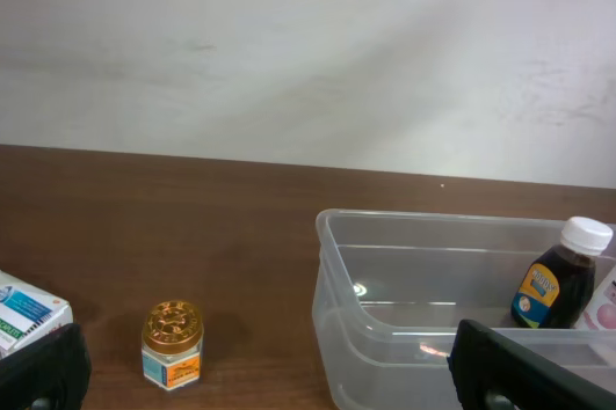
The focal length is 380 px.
- Would a gripper nudging the container at [420, 270] straight to the image's closest side edge push it left or right?
= right
- Sliding the container at [420, 270] straight sideways out of the frame, which way is the shorter trip, left or right?
= right
